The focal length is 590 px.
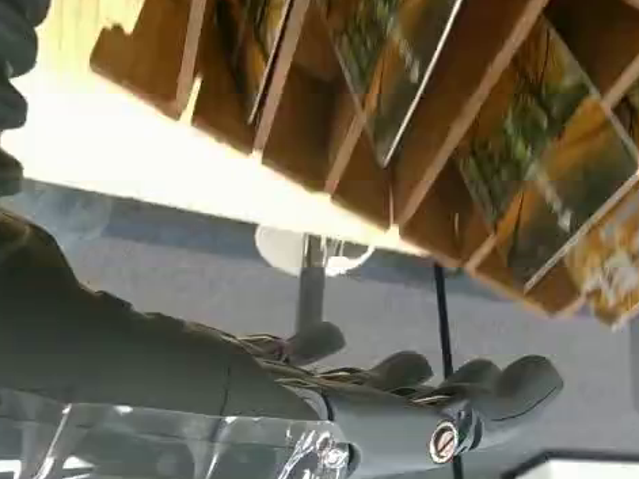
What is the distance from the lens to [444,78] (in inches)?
6.52

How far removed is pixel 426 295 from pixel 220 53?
5.509 ft

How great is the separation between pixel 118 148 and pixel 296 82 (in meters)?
0.146

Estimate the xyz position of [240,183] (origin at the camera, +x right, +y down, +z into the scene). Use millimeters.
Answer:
(-43, -31, 341)

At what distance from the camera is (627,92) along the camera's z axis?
143 millimetres

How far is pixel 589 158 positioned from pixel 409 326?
1.919 metres

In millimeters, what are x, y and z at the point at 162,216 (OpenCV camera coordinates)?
(-389, -59, 1569)

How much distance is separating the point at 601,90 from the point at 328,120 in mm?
103

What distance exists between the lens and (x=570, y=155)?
140 millimetres

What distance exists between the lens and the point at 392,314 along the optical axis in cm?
194.1

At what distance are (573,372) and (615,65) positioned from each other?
2500 millimetres

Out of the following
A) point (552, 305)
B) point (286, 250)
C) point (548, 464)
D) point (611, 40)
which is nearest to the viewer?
point (611, 40)

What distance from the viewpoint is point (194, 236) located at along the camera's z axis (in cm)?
162.7

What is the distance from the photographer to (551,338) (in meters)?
2.088

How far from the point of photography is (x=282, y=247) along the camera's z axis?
5.201 ft

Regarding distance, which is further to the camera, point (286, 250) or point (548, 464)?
point (548, 464)

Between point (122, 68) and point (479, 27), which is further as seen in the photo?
point (122, 68)

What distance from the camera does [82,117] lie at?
30.8 centimetres

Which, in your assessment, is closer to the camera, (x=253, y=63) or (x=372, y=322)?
(x=253, y=63)

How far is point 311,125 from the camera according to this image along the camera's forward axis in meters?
0.209

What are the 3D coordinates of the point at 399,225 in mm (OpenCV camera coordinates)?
(27, -4, 193)

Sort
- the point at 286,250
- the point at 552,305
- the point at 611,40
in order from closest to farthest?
the point at 611,40 < the point at 552,305 < the point at 286,250

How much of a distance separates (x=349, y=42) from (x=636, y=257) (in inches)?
3.95
